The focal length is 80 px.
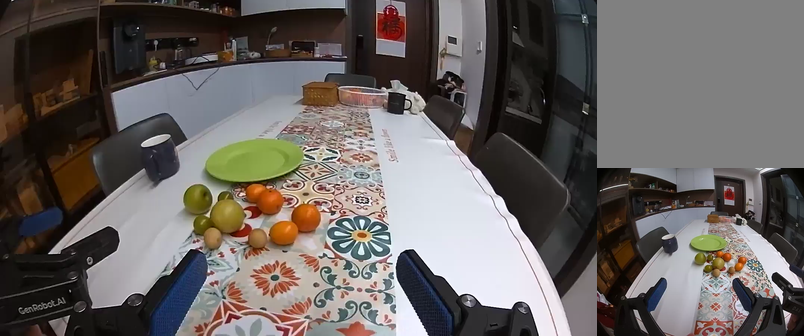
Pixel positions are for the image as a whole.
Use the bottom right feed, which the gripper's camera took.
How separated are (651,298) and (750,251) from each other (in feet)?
1.621

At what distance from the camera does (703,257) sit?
0.318 m

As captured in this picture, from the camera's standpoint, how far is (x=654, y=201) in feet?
4.096

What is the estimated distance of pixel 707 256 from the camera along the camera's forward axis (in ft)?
1.156

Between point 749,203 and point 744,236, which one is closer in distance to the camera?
point 744,236

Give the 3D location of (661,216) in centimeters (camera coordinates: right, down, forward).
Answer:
(-63.9, -64.7, 109.6)

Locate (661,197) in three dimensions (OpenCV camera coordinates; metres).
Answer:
(-0.969, -1.488, 1.460)

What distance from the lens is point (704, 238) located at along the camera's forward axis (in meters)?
0.546

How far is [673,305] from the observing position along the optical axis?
0.193 m

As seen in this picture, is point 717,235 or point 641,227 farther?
point 641,227

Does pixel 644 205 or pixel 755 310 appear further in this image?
pixel 644 205

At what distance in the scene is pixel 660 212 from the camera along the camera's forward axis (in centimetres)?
104.3

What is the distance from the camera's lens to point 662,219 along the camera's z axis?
115.5cm

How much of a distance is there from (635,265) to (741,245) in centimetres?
130.1

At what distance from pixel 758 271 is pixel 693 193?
247.6cm

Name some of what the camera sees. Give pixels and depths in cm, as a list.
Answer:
- dark blue mug [669,243]: 37.9 cm
- empty green plate [708,242]: 50.0 cm
- green apple [700,258]: 31.4 cm
- yellow-green pear [718,263]: 28.2 cm

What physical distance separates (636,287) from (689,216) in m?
2.149

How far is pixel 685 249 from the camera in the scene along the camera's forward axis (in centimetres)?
45.1
